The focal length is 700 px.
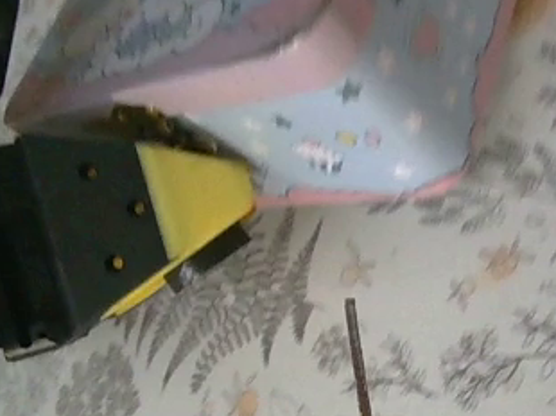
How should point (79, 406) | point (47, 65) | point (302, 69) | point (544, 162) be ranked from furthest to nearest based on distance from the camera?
point (79, 406)
point (47, 65)
point (544, 162)
point (302, 69)

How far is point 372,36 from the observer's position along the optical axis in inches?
7.20

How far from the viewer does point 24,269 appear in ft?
0.707

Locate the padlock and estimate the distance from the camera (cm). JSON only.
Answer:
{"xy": [207, 250], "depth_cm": 24.0}

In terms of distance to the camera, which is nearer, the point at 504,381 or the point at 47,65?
the point at 504,381

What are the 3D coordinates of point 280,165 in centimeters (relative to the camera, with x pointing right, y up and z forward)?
(0.1, 1.4, 24.1)

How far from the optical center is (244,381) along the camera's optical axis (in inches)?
11.12

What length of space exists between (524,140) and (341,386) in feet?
0.347

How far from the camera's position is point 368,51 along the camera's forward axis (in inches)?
7.20

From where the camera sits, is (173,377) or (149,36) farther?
(173,377)

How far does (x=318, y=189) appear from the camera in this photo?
0.250m

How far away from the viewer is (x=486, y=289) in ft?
0.705

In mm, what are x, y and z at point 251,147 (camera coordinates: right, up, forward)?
(-8, 19, 234)

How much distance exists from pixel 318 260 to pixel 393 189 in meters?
0.056

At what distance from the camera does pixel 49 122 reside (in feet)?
0.811

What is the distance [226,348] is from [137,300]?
7.4 cm

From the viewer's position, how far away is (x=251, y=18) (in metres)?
0.193

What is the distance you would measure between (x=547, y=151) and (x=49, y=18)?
46.9 centimetres

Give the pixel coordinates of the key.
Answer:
(366, 406)
